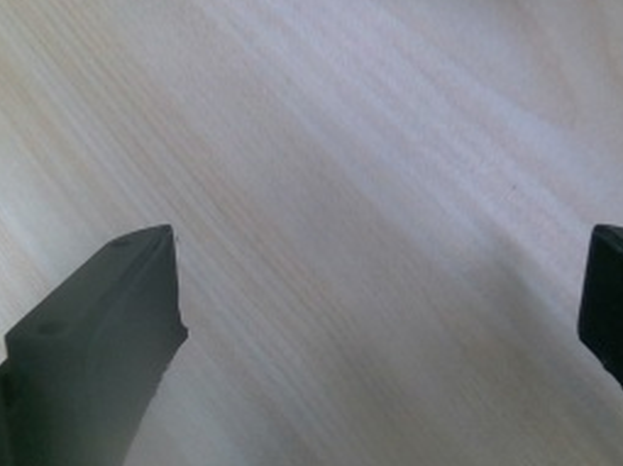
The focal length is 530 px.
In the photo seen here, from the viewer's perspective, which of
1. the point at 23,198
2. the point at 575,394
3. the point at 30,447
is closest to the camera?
the point at 30,447

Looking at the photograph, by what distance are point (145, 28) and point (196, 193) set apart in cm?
4.8

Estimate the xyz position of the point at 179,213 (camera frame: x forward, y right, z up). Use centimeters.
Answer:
(14.4, -3.5, 0.5)

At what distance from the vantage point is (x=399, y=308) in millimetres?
136

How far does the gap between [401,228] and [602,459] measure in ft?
0.246

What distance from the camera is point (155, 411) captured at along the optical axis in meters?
0.144

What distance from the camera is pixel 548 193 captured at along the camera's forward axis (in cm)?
13.1

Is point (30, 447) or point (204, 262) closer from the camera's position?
point (30, 447)

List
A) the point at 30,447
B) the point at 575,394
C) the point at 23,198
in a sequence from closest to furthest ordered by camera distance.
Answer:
the point at 30,447 < the point at 575,394 < the point at 23,198

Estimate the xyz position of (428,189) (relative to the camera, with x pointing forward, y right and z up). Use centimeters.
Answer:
(13.5, 3.0, 1.1)

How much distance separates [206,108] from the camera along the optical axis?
0.471ft

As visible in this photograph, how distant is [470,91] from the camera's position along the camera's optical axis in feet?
0.438

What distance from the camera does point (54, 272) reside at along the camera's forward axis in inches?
5.87

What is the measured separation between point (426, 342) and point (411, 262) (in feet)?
0.068

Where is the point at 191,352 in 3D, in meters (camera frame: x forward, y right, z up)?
(0.143, -0.032, -0.032)

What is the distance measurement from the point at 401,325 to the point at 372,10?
82 millimetres

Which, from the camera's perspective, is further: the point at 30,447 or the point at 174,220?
the point at 174,220

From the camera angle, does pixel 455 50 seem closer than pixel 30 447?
No

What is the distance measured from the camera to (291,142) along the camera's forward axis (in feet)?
0.460

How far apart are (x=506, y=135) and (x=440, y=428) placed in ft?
0.249

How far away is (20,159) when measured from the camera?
151 mm

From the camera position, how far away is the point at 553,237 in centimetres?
13.0
